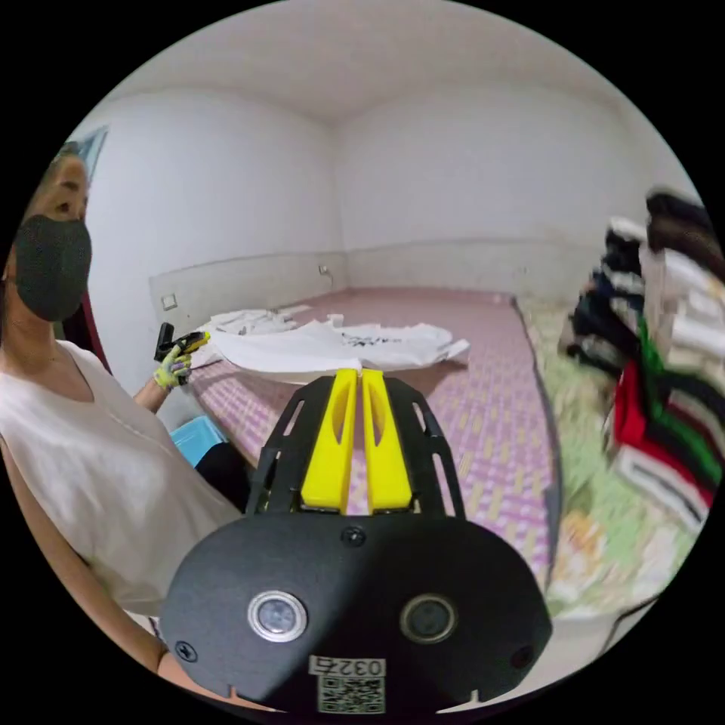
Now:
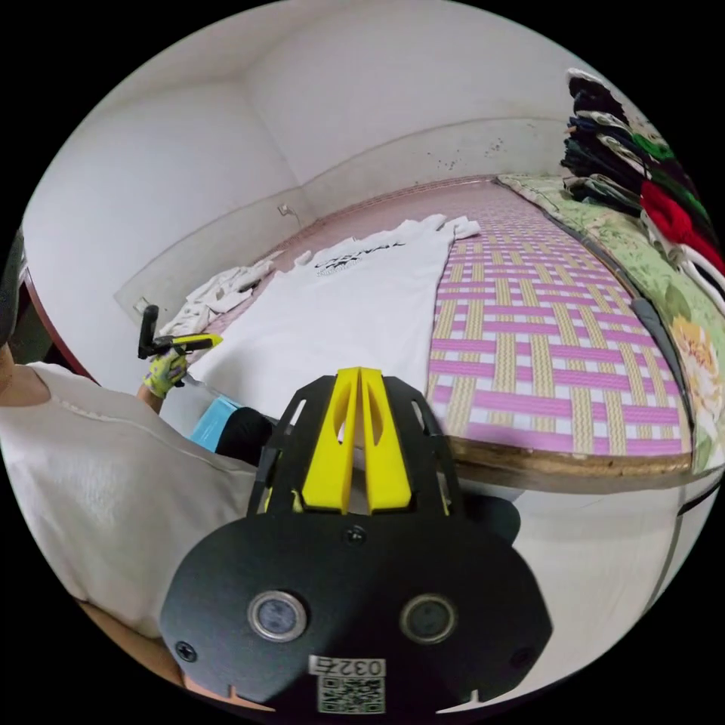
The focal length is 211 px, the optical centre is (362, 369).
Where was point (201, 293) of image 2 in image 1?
[225, 320]
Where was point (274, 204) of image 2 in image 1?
[317, 261]
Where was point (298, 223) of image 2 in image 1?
[331, 286]
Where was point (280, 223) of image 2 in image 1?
[316, 281]
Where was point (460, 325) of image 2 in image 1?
hidden
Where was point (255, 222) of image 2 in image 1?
[294, 271]
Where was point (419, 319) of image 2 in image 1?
hidden
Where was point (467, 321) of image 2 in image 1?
hidden
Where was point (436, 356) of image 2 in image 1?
hidden
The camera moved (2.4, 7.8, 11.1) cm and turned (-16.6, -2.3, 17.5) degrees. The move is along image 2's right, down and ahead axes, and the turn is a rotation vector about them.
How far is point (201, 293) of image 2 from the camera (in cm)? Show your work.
In image 1: (225, 320)
Lens distortion: too large to triangulate
Depth by eye ≈ 83.9 cm
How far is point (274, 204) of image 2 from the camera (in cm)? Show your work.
In image 1: (317, 261)
Lens distortion: too large to triangulate
Depth by eye ≈ 140.2 cm
